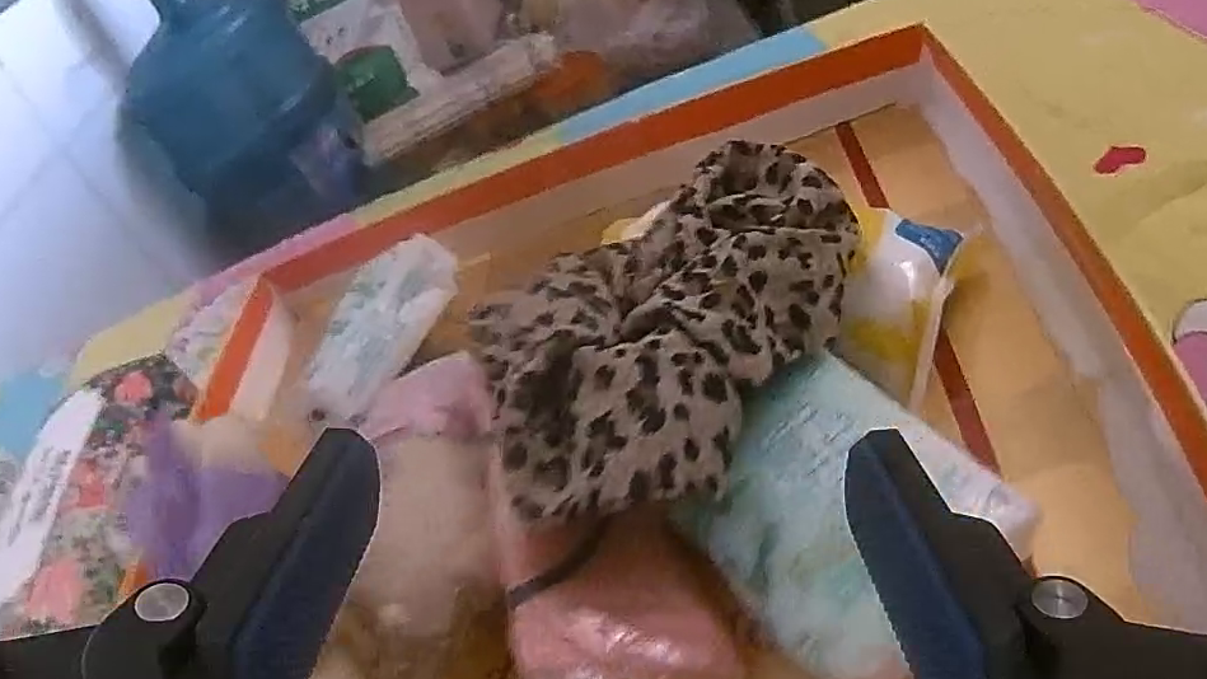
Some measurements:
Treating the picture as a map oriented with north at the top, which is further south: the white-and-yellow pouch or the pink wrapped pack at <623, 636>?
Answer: The pink wrapped pack
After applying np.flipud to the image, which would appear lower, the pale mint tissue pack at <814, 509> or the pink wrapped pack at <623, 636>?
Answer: The pale mint tissue pack
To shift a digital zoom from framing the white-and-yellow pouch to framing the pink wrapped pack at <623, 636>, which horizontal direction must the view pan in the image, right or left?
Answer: Left
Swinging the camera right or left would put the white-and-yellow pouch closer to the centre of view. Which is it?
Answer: Right
